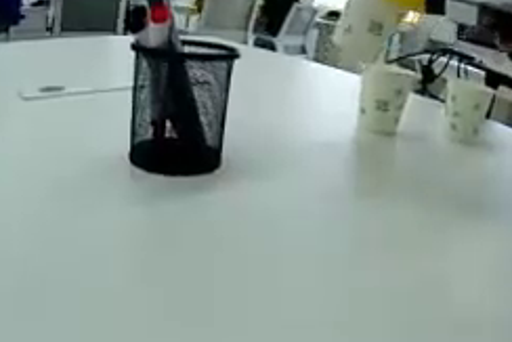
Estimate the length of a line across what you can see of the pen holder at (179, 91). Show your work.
Actual size ≈ 7.5 cm
Opposite edges: (133, 105), (225, 108)
Apparent size = √((225 − 133)² + (108 − 105)²) = 92 px
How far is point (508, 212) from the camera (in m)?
0.39
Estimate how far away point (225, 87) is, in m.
0.34
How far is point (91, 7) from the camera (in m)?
2.45
